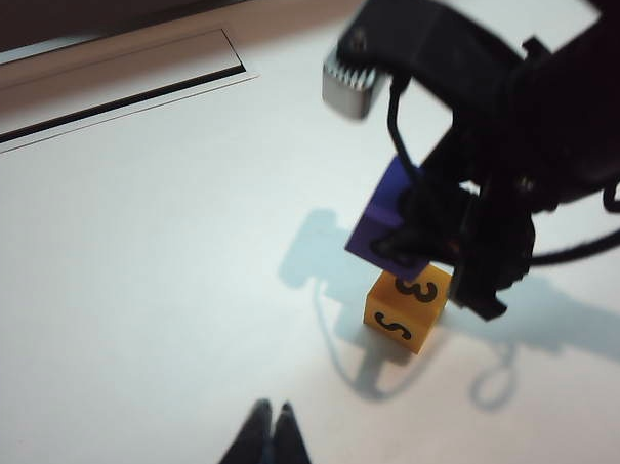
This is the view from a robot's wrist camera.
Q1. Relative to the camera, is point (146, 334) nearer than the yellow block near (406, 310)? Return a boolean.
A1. False

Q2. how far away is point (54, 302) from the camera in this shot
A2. 40.8 centimetres

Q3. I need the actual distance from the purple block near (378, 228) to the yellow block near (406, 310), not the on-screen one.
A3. 8.9 centimetres

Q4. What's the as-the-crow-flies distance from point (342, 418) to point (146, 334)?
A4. 17.4 centimetres

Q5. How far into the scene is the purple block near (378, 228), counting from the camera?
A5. 27.6 centimetres

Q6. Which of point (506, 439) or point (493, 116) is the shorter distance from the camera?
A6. Point (493, 116)

